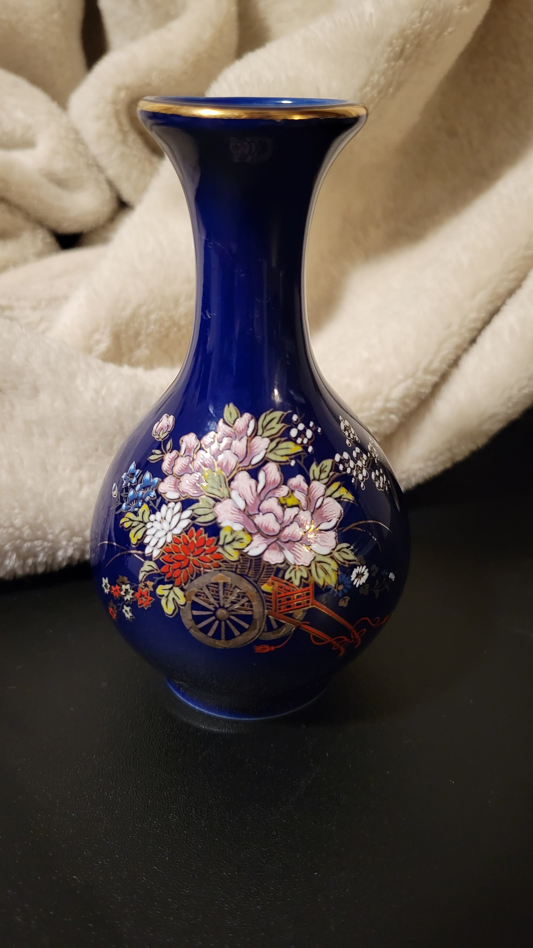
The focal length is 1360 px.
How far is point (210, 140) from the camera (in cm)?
36.0
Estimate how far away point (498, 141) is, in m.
0.591
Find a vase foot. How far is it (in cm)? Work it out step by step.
Position in the image: (252, 712)
Opposite edges: (176, 697), (319, 697)
Size in the image = 319 - 176 = 143 px
Physical size ≈ 4.6 cm
Distance = focal length × physical size / size in the image = 1360 × 4.6 / 143 = 43.7 cm
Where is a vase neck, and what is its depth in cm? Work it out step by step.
Position in the image: (248, 241)
Opposite edges: (248, 383), (254, 121)
Size in the image = √((254 - 248)² + (383 - 121)²) = 262 px
Physical size ≈ 7.4 cm
Distance = focal length × physical size / size in the image = 1360 × 7.4 / 262 = 38.4 cm
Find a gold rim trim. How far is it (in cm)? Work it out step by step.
Position in the image: (255, 110)
Opposite edges: (137, 108), (367, 114)
Size in the image = √((367 - 137)² + (114 - 108)²) = 230 px
Physical size ≈ 6.0 cm
Distance = focal length × physical size / size in the image = 1360 × 6.0 / 230 = 35.5 cm
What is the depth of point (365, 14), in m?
0.534
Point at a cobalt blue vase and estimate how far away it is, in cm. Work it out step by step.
Position in the image: (248, 443)
Opposite edges: (248, 717), (252, 101)
Size in the image = √((252 - 248)² + (717 - 101)²) = 616 px
Physical size ≈ 17.8 cm
Distance = focal length × physical size / size in the image = 1360 × 17.8 / 616 = 39.3 cm
